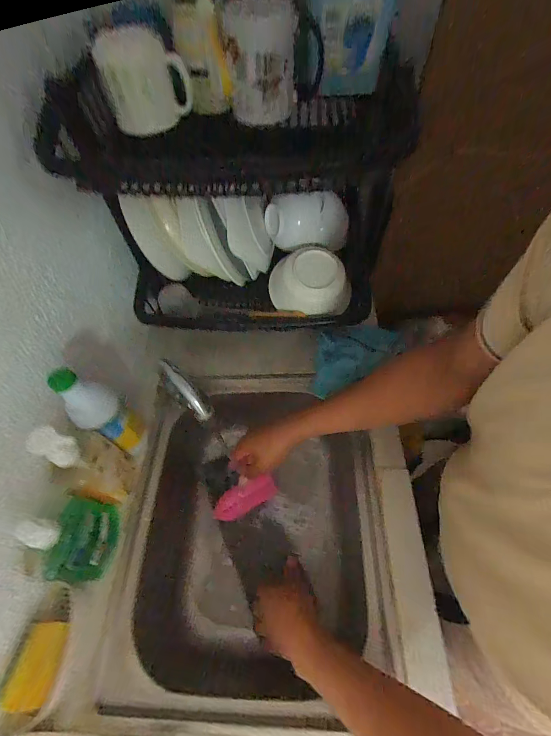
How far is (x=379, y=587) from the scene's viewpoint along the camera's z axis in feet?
1.477

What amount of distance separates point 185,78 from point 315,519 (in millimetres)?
715

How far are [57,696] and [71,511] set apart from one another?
0.200 m

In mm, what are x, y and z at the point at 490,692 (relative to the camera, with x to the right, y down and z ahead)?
(243, 365, 363)

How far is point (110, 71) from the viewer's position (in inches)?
13.80

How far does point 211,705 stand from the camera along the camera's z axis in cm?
39.5

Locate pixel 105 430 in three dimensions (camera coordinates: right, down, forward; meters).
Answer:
(-0.247, 0.091, 0.468)

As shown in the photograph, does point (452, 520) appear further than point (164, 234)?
No

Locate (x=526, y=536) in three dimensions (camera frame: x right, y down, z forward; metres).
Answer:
(0.167, 0.112, 0.214)

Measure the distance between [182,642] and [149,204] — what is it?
2.321ft

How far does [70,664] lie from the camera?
15.31 inches

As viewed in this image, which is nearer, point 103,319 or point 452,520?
point 452,520

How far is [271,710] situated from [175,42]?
0.784 metres

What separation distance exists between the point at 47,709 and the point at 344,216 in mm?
803

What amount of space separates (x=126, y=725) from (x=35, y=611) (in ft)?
0.563

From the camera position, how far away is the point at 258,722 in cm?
38.3

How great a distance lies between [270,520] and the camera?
65.9cm

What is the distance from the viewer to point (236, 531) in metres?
0.653

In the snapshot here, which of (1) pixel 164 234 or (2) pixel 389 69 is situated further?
(1) pixel 164 234

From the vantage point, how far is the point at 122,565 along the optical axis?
0.476 meters

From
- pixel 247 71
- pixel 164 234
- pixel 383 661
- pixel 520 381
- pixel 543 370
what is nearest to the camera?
pixel 543 370

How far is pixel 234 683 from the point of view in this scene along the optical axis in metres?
0.515

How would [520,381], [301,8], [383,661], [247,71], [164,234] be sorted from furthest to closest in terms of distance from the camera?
[164,234] → [383,661] → [247,71] → [301,8] → [520,381]
